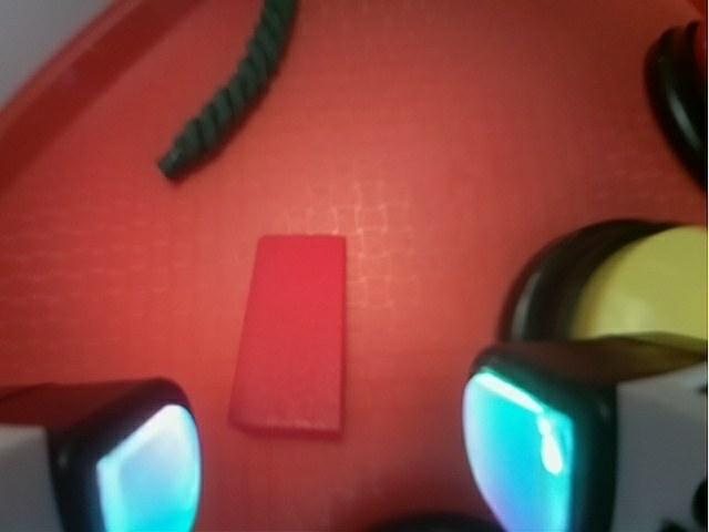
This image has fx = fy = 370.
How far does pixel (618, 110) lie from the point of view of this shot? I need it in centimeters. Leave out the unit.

13.1

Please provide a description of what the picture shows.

The picture shows a gripper with two glowing fingertips above a red surface that holds a red block, a dark green ridged object, a black object with a yellow top and other partly visible dark objects.

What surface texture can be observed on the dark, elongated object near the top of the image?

It has a ridged texture that resembles twisted rope.

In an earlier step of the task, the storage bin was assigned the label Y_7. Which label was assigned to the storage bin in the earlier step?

The storage bin was assigned the label Y_7.

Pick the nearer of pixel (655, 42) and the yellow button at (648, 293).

yellow button at (648, 293)

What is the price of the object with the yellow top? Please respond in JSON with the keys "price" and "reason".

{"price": null, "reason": "The price cannot be determined from the photograph."}

